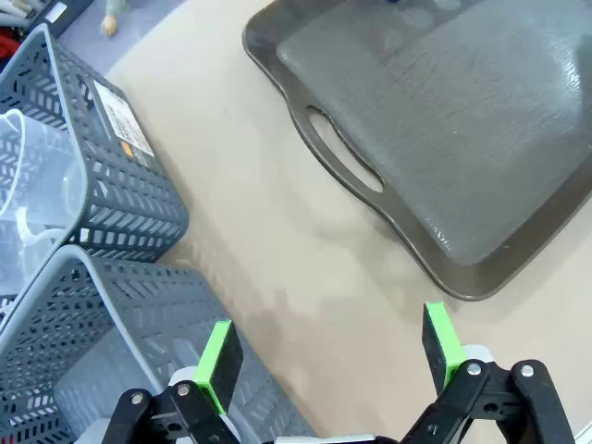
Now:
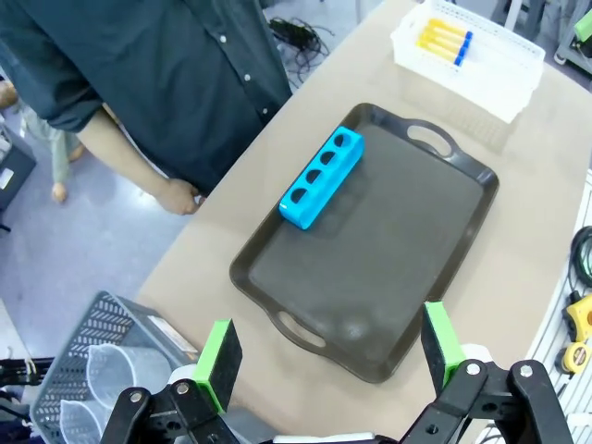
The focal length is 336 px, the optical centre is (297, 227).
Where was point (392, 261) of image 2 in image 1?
[531, 91]
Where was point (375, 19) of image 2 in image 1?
out of view
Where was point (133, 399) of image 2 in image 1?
on the gripper
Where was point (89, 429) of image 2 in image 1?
out of view
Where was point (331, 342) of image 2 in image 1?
[395, 193]
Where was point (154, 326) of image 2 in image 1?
[87, 88]
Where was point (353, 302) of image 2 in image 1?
[454, 133]
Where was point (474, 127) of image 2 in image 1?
out of view
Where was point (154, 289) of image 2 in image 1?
[131, 62]
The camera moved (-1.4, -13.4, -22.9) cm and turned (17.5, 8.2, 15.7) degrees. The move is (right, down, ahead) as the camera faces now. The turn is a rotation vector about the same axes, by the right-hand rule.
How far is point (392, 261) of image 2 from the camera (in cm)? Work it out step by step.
Same point in image 1: (531, 91)
Lens distortion: too large to triangulate
Depth by eye ≈ 49.6 cm
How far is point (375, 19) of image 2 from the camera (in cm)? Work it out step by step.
Same point in image 1: out of view, so can't triangulate
Depth by eye ≈ 67.9 cm
